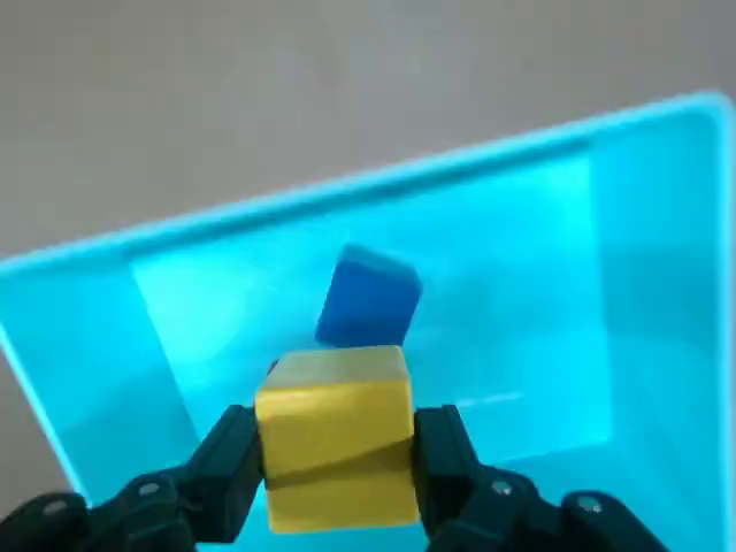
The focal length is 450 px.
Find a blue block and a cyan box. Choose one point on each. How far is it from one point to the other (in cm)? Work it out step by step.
Blue block: at (368, 294), depth ≈ 24.3 cm
Cyan box: at (645, 263), depth ≈ 24.1 cm
Difference in the image plane ≈ 15.3 cm
Depth difference = 24.3 - 24.1 = 0.2 cm
Distance = √(difference in the image plane² + depth difference²) = √(15.3² + 0.2²) = 15.3 cm
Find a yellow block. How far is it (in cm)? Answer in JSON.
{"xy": [337, 449], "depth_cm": 12.6}
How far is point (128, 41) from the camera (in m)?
0.25
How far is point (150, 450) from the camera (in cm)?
27.2
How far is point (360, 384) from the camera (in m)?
0.12
